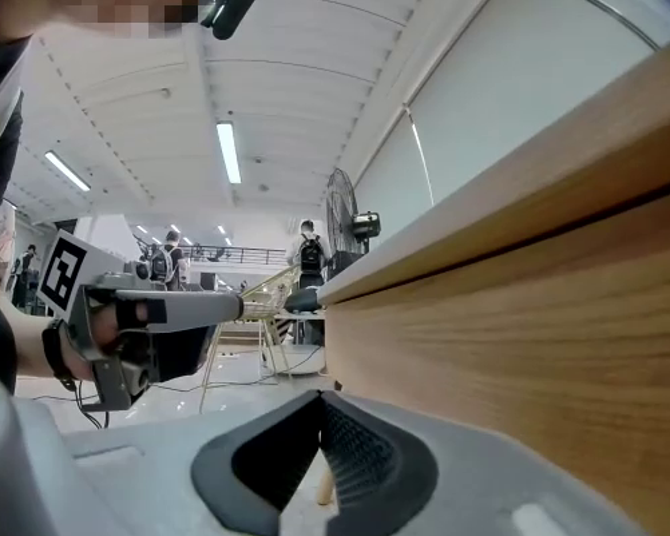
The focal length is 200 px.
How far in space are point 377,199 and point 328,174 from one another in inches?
54.56

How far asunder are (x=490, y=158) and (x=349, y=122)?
1954 millimetres

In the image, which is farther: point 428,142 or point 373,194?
point 373,194

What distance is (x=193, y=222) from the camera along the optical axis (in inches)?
160.20

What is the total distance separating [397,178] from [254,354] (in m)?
2.343

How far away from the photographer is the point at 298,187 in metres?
3.673

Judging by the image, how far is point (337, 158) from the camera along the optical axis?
117.58 inches

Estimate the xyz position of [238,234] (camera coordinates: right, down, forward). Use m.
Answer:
(-2.327, -0.852, 4.621)

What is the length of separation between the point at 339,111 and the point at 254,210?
248.8cm

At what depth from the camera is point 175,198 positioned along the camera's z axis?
3448mm

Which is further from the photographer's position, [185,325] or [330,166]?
[330,166]

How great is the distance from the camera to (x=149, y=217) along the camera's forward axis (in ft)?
11.691

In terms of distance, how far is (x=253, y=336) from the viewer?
3.000m

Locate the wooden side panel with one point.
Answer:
(540, 330)

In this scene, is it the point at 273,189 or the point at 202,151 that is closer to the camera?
the point at 202,151

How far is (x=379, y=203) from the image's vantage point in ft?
7.705

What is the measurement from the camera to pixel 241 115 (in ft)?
6.895

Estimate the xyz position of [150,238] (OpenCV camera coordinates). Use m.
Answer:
(-4.563, -0.866, 3.944)
